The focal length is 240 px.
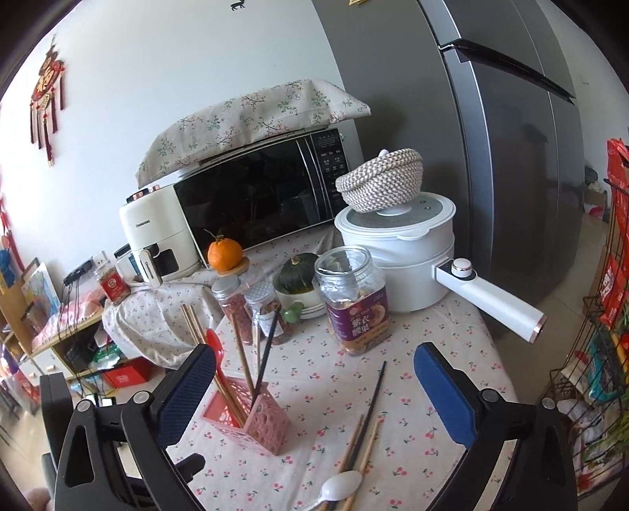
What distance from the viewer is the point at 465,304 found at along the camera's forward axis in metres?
0.406

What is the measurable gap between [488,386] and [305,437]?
0.893 ft

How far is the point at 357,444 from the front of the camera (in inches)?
10.10

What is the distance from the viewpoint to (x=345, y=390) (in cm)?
34.1

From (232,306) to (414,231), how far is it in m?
0.339

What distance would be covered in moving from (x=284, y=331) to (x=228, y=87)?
86.8 centimetres

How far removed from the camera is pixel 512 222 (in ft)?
1.309

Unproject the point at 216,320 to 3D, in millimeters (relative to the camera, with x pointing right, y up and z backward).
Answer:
(-294, -131, -664)

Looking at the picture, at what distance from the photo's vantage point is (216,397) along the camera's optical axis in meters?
0.271

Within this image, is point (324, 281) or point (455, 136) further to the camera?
point (455, 136)

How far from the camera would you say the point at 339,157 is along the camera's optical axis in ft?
1.848

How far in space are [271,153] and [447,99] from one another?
0.425 m

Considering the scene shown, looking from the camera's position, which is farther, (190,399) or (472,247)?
(472,247)

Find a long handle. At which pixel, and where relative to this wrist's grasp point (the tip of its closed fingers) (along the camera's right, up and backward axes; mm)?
(497, 304), offset (245, -2, -132)

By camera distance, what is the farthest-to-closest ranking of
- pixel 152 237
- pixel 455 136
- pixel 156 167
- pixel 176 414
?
pixel 152 237
pixel 156 167
pixel 455 136
pixel 176 414

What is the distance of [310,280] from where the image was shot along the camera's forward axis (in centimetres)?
48.5

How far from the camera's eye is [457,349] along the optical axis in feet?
1.099

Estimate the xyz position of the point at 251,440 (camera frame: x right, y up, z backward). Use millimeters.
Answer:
(-78, -198, -237)

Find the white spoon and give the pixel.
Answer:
(339, 486)

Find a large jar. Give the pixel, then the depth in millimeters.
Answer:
(354,298), 339 millimeters
